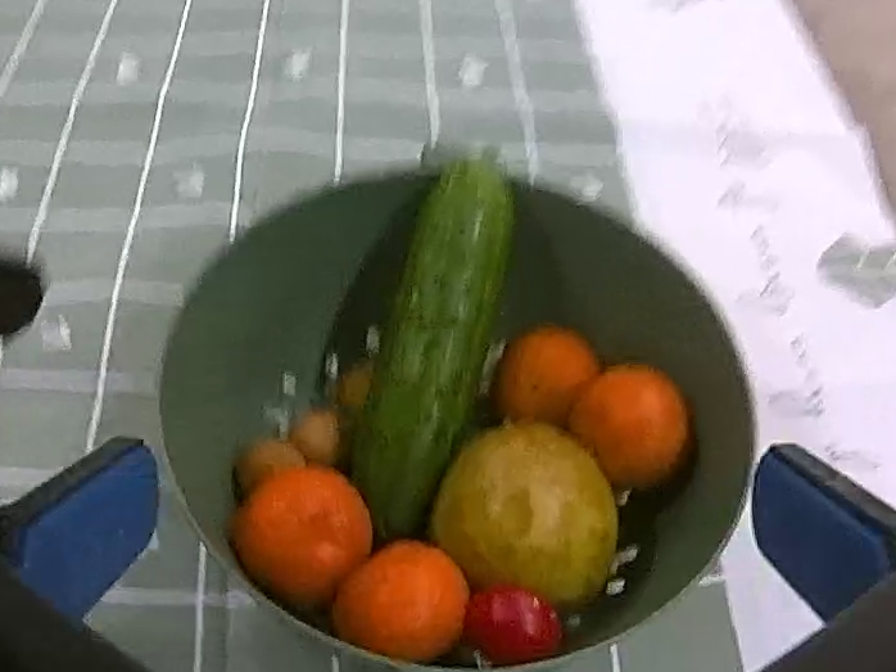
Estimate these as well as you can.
width across the large yellow-green fruit (cm):
6.0
green bowl in frame:
1
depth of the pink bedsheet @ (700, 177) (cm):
no pink bedsheet visible
orange (x, y):
(403, 598)
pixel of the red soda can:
not in frame
the cucumber @ (438, 341) est. width (cm):
4.1
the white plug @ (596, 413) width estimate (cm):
not visible
